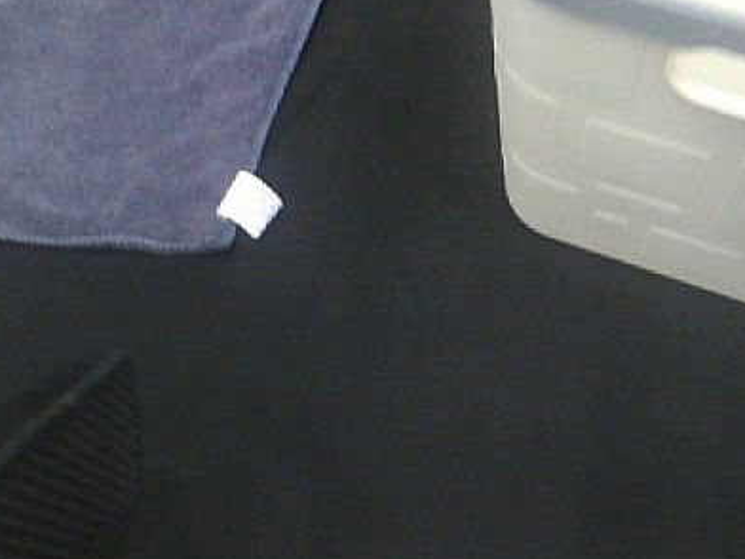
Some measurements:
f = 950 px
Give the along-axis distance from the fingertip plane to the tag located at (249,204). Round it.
The fingertips would draw even with the tag located at (249,204) after a forward move of 0.33 m.
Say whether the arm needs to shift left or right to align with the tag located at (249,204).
With the gripper as reference, the tag located at (249,204) sits to the left.
